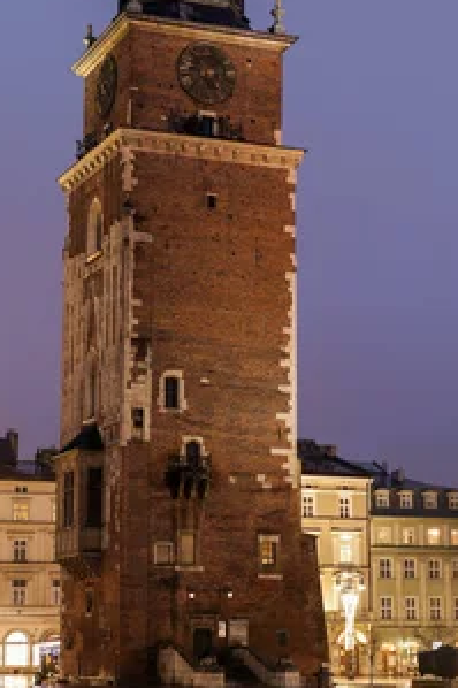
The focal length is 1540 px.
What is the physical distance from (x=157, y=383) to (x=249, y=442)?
15.9ft

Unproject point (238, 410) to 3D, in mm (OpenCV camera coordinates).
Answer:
(393, 2835, 65462)

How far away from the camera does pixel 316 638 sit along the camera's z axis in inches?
2553

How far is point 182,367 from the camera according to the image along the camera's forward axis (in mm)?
64625

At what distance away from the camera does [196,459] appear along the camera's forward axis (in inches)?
2512

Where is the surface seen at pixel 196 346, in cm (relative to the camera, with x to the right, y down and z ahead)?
(-136, 10, 6513)

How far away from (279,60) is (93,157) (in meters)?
9.43

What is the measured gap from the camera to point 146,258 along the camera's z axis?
64.8 metres

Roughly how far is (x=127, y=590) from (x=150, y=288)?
41.1ft

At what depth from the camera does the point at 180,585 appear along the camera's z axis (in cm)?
6292

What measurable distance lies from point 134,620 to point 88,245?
1799 cm

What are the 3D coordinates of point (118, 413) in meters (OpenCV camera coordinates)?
(-4.57, 2.86, 63.86)

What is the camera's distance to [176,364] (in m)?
64.6

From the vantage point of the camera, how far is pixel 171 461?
63.6 metres

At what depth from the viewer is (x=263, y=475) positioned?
65622 millimetres

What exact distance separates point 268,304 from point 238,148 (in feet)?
22.8

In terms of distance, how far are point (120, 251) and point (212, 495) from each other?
10.9m

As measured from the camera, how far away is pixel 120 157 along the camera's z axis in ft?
216
